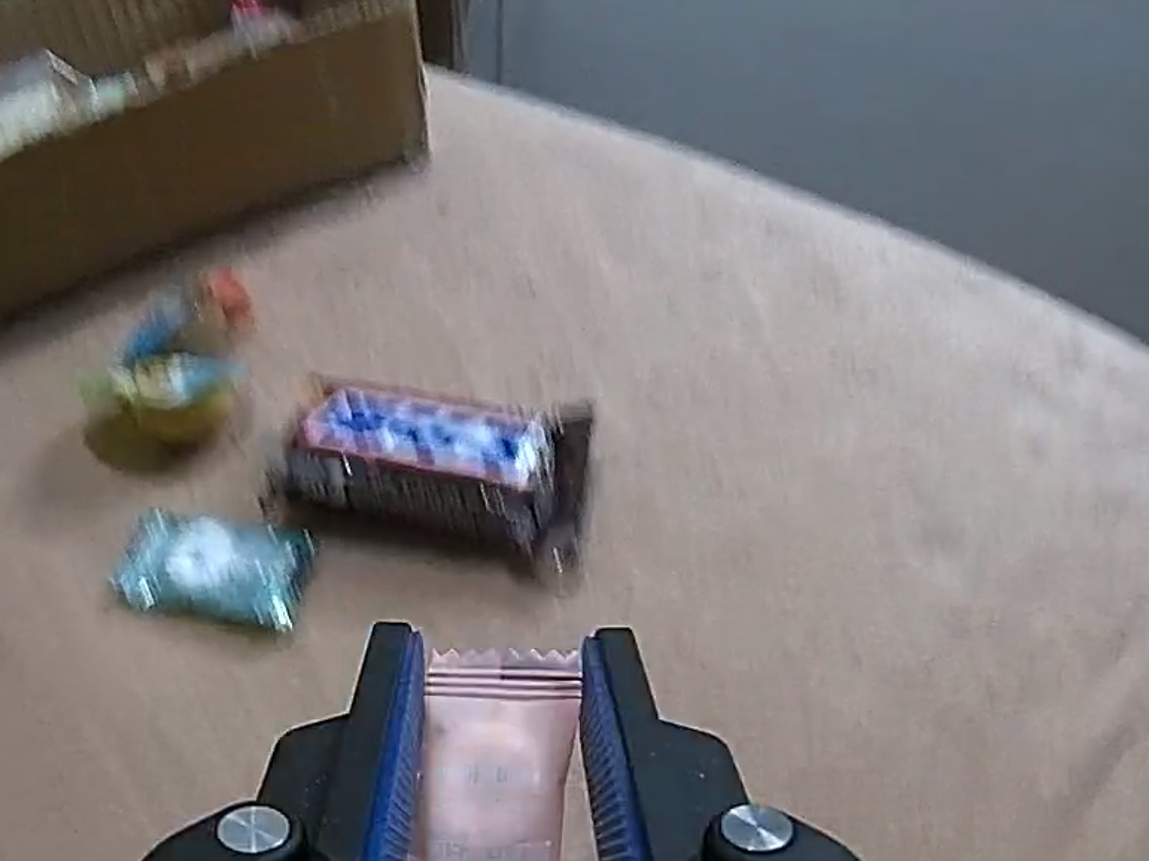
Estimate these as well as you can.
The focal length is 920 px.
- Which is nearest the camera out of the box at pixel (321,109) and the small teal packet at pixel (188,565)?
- It looks like the small teal packet is nearer.
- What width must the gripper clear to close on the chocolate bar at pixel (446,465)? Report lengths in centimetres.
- Looks like 3.2cm.
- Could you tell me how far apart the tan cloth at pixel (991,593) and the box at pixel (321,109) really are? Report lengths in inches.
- Just about 9.7in.
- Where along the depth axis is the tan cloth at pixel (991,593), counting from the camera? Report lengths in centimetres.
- 19.6cm.
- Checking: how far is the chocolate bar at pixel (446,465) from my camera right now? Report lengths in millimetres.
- Looks like 207mm.
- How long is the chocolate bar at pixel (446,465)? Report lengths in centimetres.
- Estimated 7.1cm.
